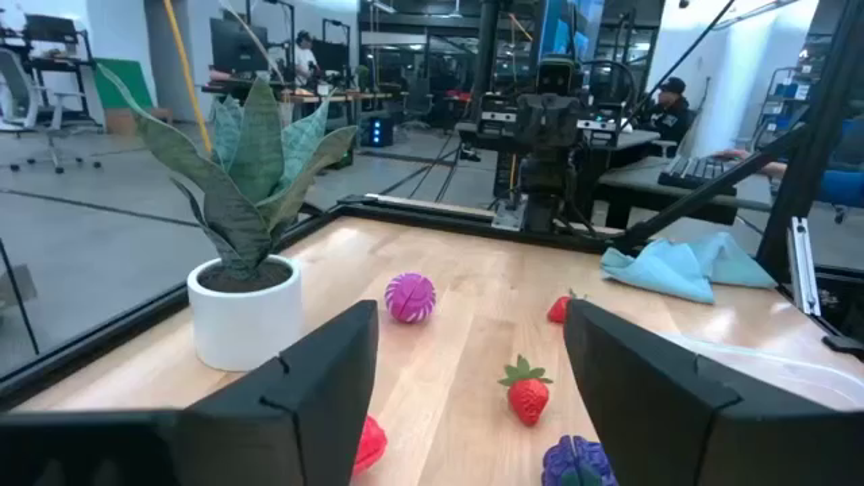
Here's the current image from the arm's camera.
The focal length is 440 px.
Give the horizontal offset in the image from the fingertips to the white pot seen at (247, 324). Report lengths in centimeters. left: 16.7
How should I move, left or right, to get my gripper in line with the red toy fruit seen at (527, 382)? right
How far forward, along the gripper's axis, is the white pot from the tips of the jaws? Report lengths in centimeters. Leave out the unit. 22.2
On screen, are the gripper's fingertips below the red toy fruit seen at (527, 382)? no
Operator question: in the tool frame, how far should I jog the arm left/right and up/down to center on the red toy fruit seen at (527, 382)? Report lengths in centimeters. right: 6.3 and down: 16.7
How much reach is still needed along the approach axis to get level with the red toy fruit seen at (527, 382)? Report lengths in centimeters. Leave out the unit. 19.7
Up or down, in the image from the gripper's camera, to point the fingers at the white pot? down
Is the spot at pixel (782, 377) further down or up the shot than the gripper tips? down
